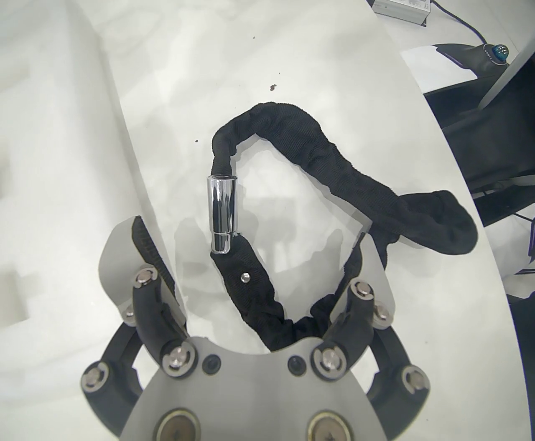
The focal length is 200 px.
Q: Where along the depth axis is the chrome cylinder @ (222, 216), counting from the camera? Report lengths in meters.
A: 0.123 meters
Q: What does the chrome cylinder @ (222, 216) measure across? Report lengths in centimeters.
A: 1.7 centimeters
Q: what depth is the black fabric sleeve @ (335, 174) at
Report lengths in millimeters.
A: 140 millimeters
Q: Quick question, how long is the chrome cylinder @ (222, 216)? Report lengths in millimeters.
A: 50 millimeters
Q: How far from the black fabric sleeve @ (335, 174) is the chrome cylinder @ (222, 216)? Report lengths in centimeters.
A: 8.4 centimeters
